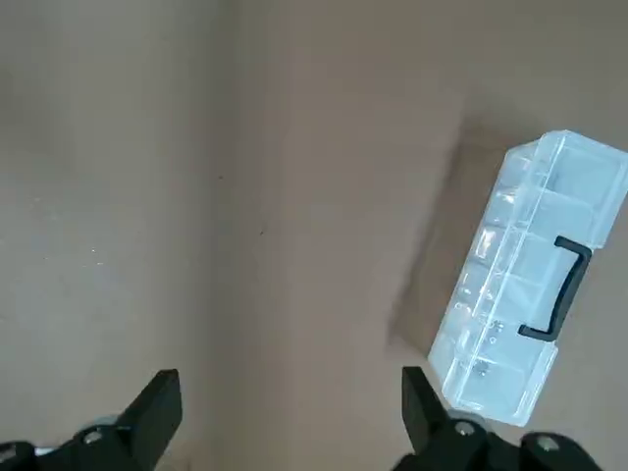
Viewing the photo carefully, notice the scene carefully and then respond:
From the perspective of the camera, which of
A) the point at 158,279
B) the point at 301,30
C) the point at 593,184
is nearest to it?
the point at 593,184

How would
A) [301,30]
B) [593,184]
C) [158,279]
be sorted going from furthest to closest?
1. [158,279]
2. [301,30]
3. [593,184]

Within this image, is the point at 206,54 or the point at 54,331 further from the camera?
the point at 54,331

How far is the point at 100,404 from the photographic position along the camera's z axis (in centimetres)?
60.3

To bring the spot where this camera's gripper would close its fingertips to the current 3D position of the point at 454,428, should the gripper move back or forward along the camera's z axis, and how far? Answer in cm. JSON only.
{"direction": "back", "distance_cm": 6.0}

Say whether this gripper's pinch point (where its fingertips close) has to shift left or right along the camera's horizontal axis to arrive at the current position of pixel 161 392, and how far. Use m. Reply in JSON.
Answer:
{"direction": "left", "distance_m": 0.042}

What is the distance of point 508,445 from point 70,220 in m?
0.637

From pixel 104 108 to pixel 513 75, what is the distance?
592 millimetres

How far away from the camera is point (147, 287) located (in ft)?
1.902

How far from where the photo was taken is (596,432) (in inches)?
23.66

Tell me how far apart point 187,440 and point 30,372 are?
0.887 ft

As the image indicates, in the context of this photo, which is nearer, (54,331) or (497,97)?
(497,97)

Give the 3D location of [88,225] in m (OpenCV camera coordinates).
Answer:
(-0.342, -0.018, 0.570)

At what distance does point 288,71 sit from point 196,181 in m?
0.207

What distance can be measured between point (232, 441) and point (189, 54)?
0.596m

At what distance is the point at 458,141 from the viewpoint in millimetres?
550

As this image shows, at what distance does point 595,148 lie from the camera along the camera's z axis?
1.499ft

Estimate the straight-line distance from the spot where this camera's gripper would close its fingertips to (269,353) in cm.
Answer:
45.7

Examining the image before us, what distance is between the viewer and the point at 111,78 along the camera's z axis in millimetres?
544

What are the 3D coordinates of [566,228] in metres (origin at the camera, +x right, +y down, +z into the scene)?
(0.328, -0.012, 0.492)

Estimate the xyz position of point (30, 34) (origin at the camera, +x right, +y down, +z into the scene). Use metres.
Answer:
(-0.404, -0.288, 0.538)

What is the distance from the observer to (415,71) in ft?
1.768

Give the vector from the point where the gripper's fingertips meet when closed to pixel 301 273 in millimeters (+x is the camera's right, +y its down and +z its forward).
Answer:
(-12, 0, 419)

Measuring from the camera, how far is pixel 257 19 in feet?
1.748

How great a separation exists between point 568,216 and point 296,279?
0.379 meters

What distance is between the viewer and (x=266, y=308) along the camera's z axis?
0.582m

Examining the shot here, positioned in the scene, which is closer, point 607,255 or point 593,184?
point 593,184
